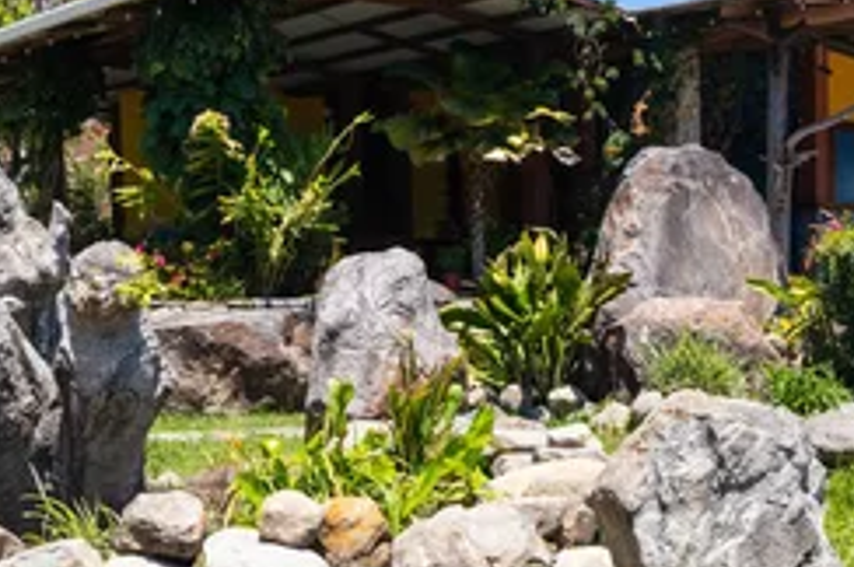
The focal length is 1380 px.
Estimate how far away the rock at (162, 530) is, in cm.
470.7
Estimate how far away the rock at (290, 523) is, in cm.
472.7
